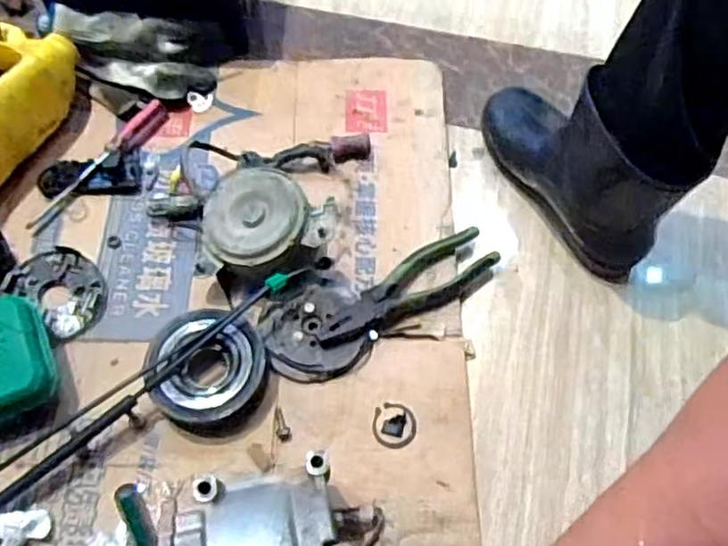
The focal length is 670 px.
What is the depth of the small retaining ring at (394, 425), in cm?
59.1
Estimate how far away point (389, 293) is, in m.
0.635
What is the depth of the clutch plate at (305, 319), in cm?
63.8
